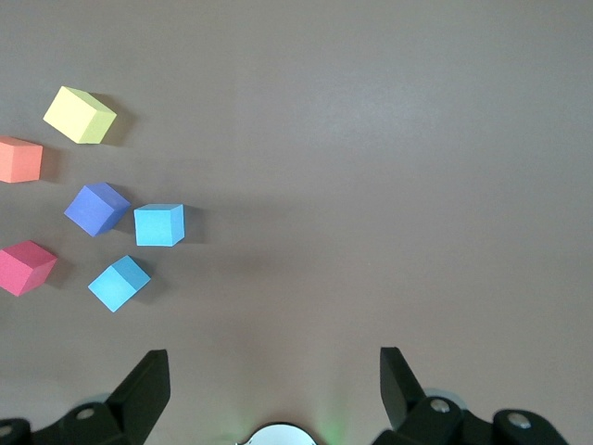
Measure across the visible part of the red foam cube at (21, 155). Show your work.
Physical size ≈ 6.6 cm
Edges: (21, 140), (21, 181)
Apparent size = 181 − 140 = 41 px
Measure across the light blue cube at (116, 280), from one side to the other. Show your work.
Physical size ≈ 5.9 cm
Edges: (107, 269), (131, 296)
Apparent size = √((131 − 107)² + (296 − 269)²) = 36 px
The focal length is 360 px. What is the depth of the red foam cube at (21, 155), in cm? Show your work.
Depth = focal length × physical size / apparent size = 360 × 6.6 / 41 = 58.0 cm
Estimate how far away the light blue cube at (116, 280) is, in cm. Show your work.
Depth = focal length × physical size / apparent size = 360 × 5.9 / 36 = 59.0 cm
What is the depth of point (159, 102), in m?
0.590
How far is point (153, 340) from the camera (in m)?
0.679
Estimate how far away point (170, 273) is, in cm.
65.1
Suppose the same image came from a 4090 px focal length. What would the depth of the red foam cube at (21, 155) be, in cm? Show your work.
Depth = focal length × physical size / apparent size = 4090 × 6.6 / 41 = 658.4 cm
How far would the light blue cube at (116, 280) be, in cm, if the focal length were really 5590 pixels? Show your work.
Depth = focal length × physical size / apparent size = 5590 × 5.9 / 36 = 916.1 cm
